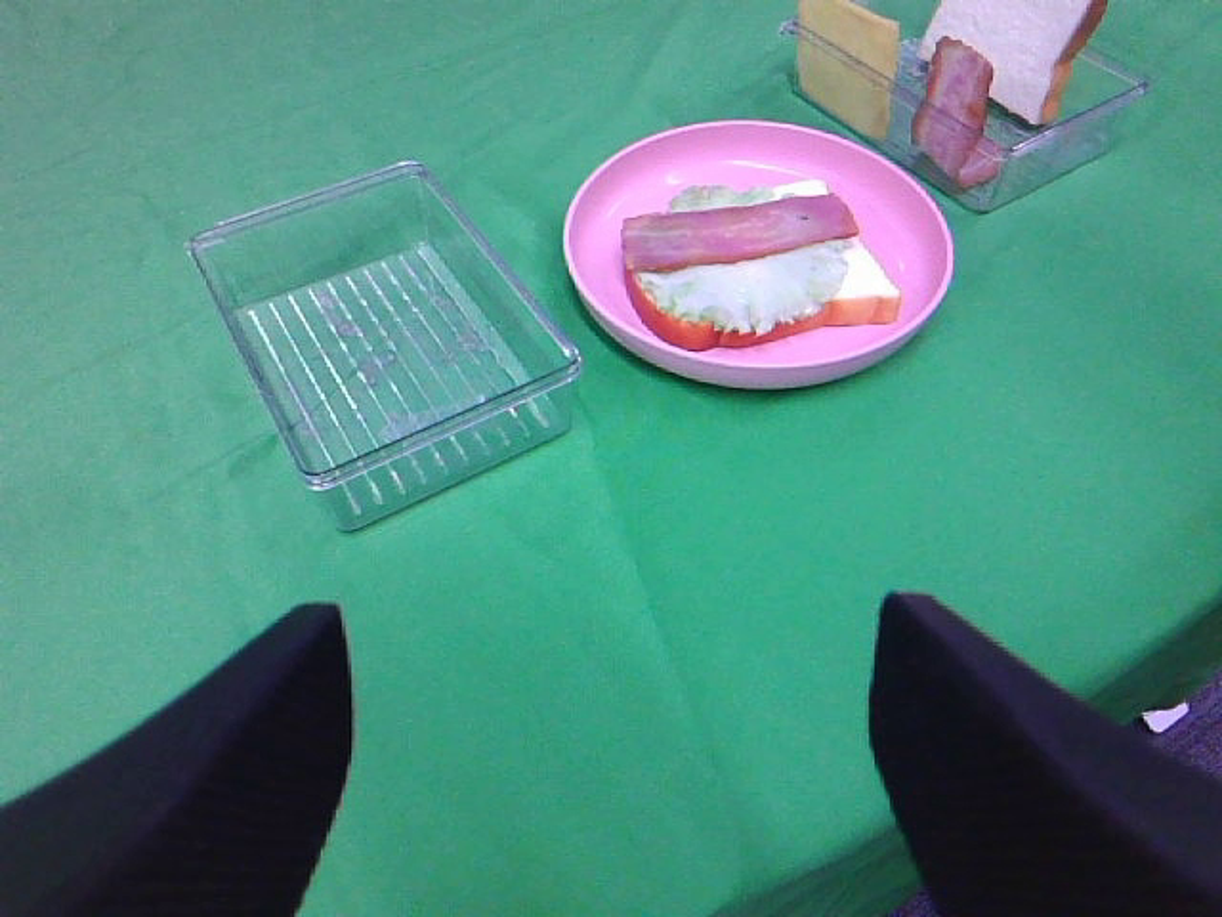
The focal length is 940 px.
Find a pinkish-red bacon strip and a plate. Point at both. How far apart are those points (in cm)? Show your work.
Pinkish-red bacon strip: pixel (728, 234), depth: about 52.0 cm
Plate: pixel (739, 153), depth: about 58.5 cm
Offset across the image: about 6.4 cm
Depth offset = 58.5 - 52.0 = 6.5 cm
Straight-line distance = sqrt(offset across the image^2 + depth offset^2) = sqrt(6.4^2 + 6.5^2) = 9.1 cm
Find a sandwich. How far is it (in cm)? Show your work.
Pixel: (757, 266)
Edges: (625, 274), (872, 253)
Size in the image = sqrt((872 - 625)^2 + (274 - 253)^2) = 248 px
Actual size: about 13.5 cm
Depth = focal length * actual size / size in the image = 940 * 13.5 / 248 = 51.2 cm
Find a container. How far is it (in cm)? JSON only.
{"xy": [405, 362], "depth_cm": 50.0}
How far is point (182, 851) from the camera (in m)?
0.076
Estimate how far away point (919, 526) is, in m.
0.428
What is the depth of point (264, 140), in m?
0.638
